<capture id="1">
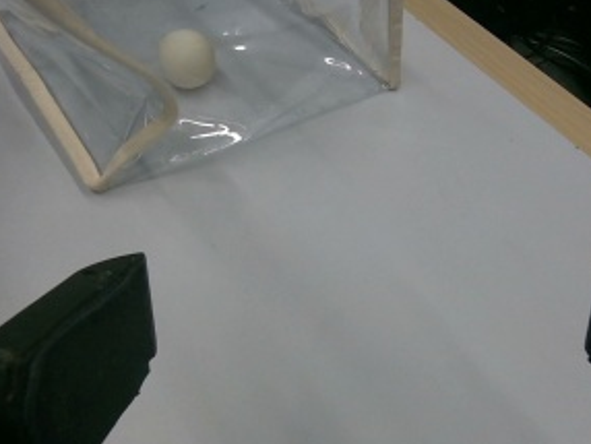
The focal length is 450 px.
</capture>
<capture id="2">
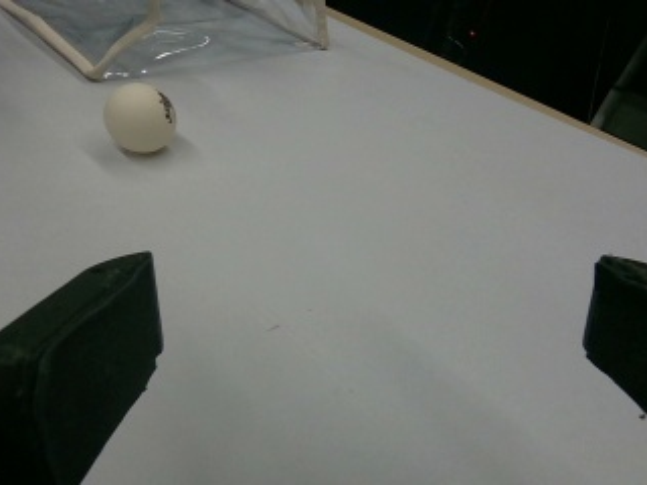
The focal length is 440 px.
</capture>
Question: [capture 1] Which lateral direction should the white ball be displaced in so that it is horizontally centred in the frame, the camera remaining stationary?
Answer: right

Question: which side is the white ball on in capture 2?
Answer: left

